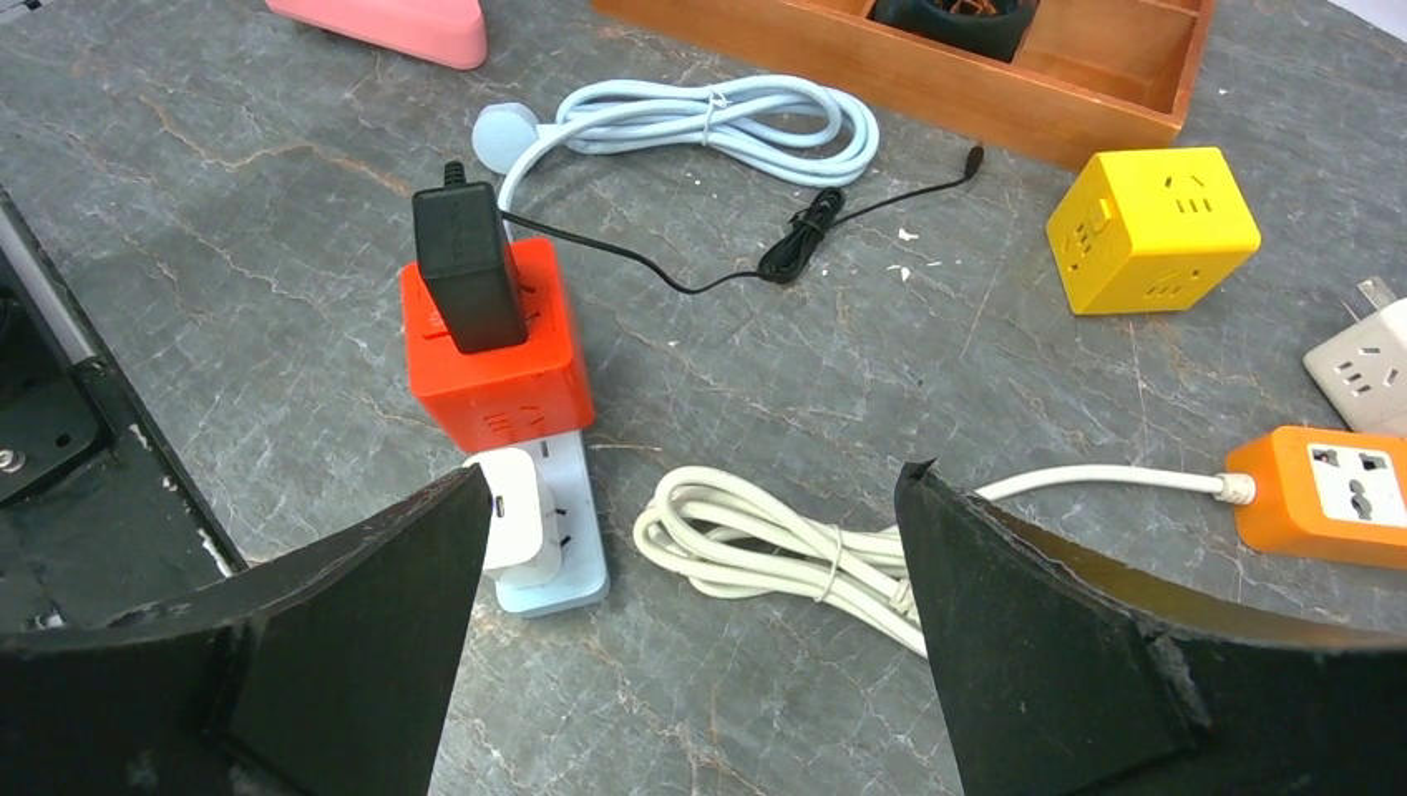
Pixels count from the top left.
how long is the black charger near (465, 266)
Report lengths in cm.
6.1 cm.
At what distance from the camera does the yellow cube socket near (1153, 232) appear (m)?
0.315 m.
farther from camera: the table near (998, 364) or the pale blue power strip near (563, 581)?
The table, I'd say.
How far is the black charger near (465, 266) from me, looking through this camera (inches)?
Looks like 8.5 in.
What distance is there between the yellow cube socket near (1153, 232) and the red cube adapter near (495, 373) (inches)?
Around 11.3 in, point to point.
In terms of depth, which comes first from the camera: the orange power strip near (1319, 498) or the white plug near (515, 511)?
The white plug, I think.
